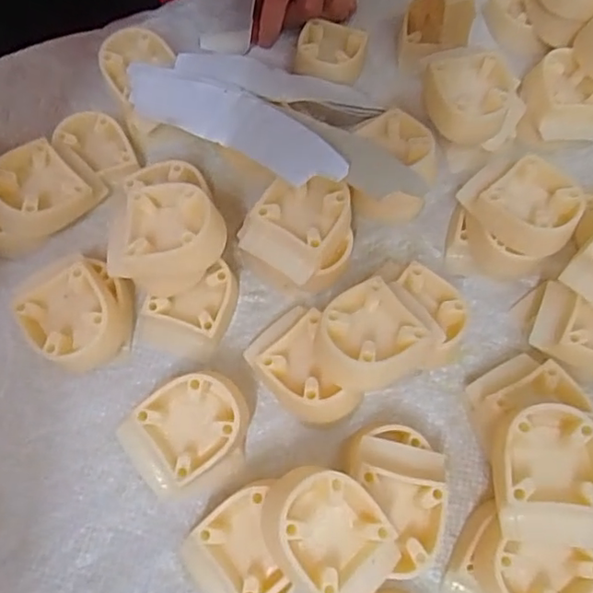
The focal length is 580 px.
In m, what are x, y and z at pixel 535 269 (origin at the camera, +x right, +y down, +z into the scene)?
(0.149, -0.017, 0.359)

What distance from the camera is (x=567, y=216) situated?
0.311 metres

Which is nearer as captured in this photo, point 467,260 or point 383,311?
point 383,311

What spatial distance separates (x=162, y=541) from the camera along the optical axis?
11.80 inches

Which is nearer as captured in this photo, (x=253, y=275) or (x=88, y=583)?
(x=88, y=583)

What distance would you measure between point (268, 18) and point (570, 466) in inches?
13.48

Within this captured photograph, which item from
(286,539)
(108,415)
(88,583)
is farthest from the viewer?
(108,415)

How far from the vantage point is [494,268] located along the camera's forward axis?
358 millimetres

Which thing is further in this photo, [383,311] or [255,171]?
[255,171]

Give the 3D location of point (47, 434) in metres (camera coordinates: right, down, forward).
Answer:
(-0.137, 0.076, 0.317)

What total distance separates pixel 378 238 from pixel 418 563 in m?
0.191

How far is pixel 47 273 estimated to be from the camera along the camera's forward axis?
315 millimetres

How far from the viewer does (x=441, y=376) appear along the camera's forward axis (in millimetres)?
338

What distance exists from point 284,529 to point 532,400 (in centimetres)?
15.1

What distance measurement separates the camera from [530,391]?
307mm

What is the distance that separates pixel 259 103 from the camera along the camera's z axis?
1.094ft

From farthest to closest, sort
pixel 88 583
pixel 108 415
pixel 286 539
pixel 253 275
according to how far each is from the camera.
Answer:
pixel 253 275
pixel 108 415
pixel 88 583
pixel 286 539

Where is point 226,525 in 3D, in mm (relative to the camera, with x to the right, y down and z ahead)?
(-34, 111, 279)

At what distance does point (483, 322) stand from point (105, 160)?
0.863ft

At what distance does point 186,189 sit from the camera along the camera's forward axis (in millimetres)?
305

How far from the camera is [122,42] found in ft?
1.210

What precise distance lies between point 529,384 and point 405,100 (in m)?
0.217

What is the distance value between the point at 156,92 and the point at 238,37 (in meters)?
0.109
